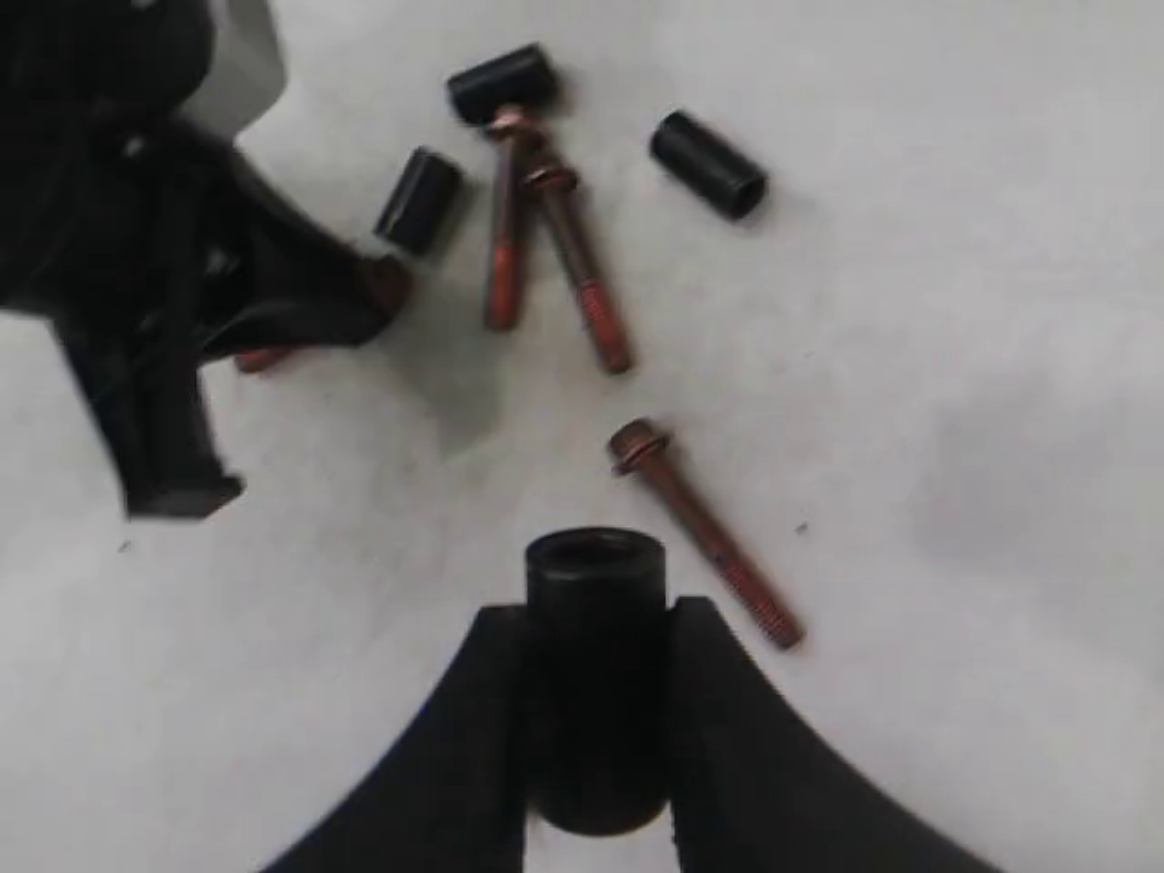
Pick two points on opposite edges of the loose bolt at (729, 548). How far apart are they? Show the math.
Real size ≈ 7.1 cm
Endpoints: (622, 429), (801, 627)
Apparent size = √((801 − 622)² + (627 − 429)²) = 267 px
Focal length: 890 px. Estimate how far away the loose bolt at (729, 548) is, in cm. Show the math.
Distance from the camera = focal length × real size / apparent size = 890 × 7.1 / 267 = 23.7 cm
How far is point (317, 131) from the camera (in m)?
0.320
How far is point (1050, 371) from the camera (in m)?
0.231
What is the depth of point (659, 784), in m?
0.108
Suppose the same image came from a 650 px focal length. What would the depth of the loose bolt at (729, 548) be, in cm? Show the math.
Distance from the camera = focal length × real size / apparent size = 650 × 7.1 / 267 = 17.3 cm
